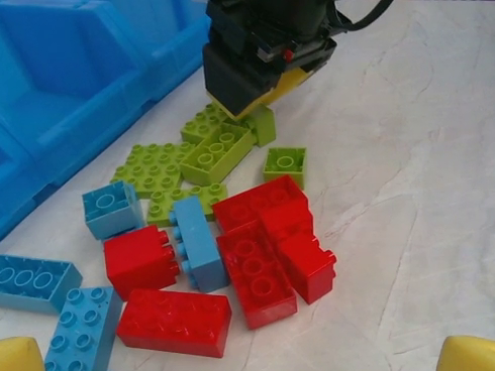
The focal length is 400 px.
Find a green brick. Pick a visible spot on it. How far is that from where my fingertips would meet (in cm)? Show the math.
Where the fingertips would meet: at (240, 358), depth: about 9.3 cm
Green brick: at (284, 161), depth: about 32.0 cm
Ahead = object depth - fingertip depth = 32.0 - 9.3 = 22.7 cm
Right of the fingertips: about 3.8 cm
Down from the fingertips: about -7.3 cm
Distance = sqrt(ahead^2 + right^2 + down^2) = sqrt(22.7^2 + 3.8^2 + (-7.3)^2) = 24.1 cm
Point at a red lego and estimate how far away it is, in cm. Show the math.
Position in the image: (180, 323)
Edge pixels: (122, 315), (227, 327)
Size in pixels = sqrt((227 - 122)^2 + (327 - 315)^2) = 106 px
Physical size: about 6.4 cm
Depth = focal length * physical size / size in pixels = 400 * 6.4 / 106 = 24.2 cm
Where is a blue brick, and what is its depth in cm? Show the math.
Position in the image: (77, 359)
Edge pixels: (53, 335), (111, 349)
Size in pixels = sqrt((111 - 53)^2 + (349 - 335)^2) = 60 px
Physical size: about 3.5 cm
Depth = focal length * physical size / size in pixels = 400 * 3.5 / 60 = 23.3 cm
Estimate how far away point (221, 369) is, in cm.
22.9
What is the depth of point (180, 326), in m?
0.229
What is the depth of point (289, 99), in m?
0.417
